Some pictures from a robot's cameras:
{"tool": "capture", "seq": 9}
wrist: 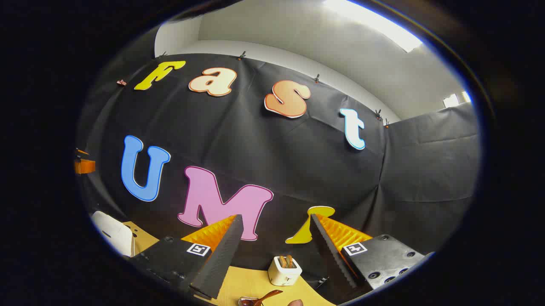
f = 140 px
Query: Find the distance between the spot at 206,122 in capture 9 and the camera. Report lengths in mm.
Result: approximately 520 mm
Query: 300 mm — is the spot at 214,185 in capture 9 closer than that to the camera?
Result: no
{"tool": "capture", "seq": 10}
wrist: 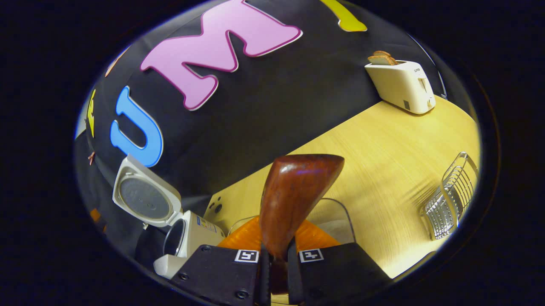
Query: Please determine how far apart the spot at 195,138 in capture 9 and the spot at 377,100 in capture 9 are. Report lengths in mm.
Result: approximately 3422 mm
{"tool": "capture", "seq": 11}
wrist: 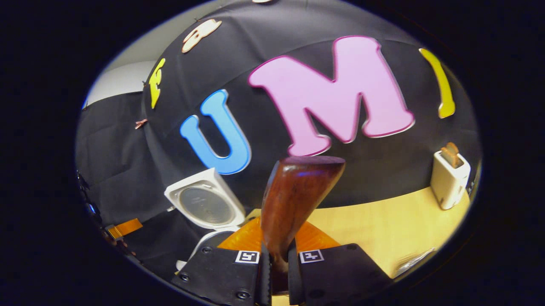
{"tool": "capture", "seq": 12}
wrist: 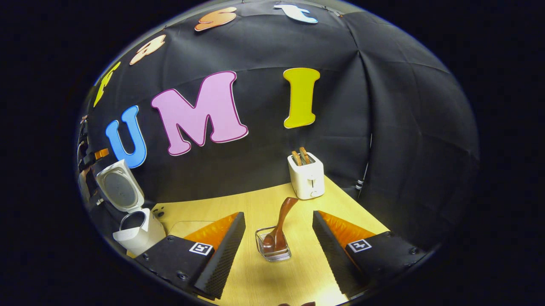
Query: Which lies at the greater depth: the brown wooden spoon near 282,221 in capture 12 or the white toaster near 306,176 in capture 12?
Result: the white toaster
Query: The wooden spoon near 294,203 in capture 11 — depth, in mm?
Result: approximately 64 mm
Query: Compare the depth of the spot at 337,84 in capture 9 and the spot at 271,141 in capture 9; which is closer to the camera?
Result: the spot at 271,141 in capture 9
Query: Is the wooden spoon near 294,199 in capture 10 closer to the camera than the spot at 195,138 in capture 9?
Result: yes
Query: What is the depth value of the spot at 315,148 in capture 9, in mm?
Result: approximately 610 mm
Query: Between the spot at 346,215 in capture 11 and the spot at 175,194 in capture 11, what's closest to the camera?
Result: the spot at 175,194 in capture 11
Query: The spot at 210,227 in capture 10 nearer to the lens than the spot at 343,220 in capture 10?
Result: no
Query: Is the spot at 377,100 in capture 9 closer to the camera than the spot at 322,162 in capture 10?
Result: no
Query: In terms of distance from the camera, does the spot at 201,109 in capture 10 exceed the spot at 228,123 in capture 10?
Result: no
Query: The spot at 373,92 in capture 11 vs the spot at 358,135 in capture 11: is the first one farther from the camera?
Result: no
